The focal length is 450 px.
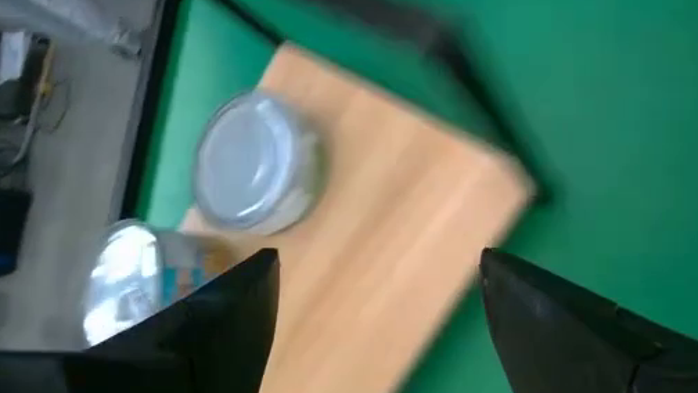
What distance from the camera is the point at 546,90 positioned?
0.838 feet

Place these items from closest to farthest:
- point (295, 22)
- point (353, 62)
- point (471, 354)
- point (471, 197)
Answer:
point (471, 197), point (471, 354), point (353, 62), point (295, 22)

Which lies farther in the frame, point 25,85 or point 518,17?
point 25,85

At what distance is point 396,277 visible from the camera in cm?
23.3

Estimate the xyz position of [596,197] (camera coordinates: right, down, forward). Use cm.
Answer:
(12.7, 0.0, 23.4)

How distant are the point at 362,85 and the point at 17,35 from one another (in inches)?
131.40

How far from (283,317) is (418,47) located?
0.681 feet

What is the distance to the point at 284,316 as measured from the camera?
0.265 meters

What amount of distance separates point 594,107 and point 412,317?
0.485ft

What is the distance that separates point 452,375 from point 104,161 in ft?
7.351

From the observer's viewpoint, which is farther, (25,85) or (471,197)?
(25,85)

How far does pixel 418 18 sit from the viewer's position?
0.313 feet

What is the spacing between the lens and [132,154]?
44.0 centimetres

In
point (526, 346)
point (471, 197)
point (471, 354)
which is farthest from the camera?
point (471, 354)

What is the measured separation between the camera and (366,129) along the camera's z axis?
0.260 m

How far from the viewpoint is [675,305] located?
21.0 cm

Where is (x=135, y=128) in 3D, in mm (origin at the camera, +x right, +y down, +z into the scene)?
(-217, -69, 443)

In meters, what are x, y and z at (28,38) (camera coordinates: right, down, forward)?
(-1.960, -0.968, 2.638)

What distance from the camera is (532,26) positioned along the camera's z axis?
26.6cm

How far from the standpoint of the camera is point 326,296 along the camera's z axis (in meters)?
0.253

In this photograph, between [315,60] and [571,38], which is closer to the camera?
[571,38]

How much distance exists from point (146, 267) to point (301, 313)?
0.090 meters

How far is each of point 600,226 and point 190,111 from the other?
35.2 cm
